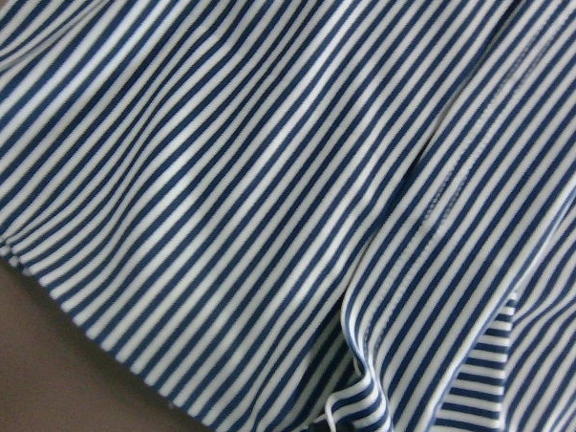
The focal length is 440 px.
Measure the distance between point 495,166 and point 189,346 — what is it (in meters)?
0.141

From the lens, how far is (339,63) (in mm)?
185

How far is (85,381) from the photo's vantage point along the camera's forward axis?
0.172 metres

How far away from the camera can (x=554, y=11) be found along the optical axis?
0.616 ft

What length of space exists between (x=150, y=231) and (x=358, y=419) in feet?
0.333

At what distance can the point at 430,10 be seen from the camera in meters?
0.189

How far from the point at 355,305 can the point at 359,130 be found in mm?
71

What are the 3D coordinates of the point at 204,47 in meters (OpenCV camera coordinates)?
(-0.034, -0.070, 0.182)

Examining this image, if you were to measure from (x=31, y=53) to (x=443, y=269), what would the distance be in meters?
0.181

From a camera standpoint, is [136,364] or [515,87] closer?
[136,364]

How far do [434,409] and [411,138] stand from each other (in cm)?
10.7

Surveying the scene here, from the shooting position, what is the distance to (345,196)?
0.578 ft

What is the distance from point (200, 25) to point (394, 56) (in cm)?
8.3

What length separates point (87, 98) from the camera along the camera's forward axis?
0.569ft

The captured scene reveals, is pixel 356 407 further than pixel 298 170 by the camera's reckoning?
No

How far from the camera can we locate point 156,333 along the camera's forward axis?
0.162 m

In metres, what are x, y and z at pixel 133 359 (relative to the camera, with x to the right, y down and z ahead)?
(-0.056, 0.052, 0.161)

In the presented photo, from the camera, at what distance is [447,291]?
172 mm

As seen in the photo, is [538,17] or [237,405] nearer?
[237,405]

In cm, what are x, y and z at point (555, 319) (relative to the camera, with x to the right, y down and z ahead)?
(11.4, 4.4, 18.7)

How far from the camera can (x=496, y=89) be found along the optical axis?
186mm
